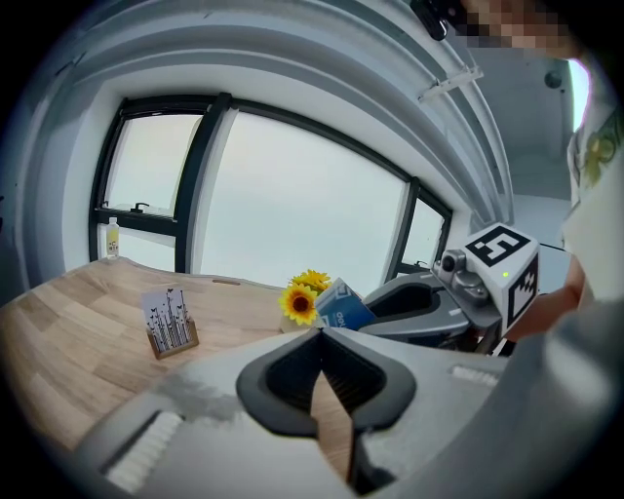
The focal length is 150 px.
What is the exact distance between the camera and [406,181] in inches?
46.35

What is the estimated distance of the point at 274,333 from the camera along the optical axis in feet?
1.19

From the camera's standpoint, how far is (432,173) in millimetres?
962

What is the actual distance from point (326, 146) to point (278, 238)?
0.73 meters

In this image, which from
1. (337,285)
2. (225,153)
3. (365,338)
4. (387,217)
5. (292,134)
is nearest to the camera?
(365,338)

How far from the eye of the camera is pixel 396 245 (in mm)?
1249

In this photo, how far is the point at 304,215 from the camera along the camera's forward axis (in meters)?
0.98

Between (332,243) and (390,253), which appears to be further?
(390,253)

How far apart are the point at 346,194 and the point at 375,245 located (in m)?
0.51

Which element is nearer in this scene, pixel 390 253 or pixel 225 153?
pixel 225 153

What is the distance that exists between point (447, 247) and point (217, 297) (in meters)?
2.25

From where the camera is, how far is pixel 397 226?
1.25 m

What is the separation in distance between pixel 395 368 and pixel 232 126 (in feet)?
3.94

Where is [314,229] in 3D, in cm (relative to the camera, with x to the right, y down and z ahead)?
(0.4, -14.8, 101.5)

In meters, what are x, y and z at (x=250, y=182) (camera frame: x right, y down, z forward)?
(-0.397, -0.425, 0.827)

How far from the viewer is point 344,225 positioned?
1084mm

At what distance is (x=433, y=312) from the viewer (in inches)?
4.23

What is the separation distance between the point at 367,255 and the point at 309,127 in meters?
1.07

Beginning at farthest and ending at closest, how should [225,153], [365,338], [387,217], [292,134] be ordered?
[387,217] > [292,134] > [225,153] > [365,338]

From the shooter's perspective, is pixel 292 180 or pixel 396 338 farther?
pixel 292 180

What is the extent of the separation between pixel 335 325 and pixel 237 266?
93.3cm

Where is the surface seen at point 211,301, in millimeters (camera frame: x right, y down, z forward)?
(-335, 166, 409)

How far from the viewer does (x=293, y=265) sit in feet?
3.36
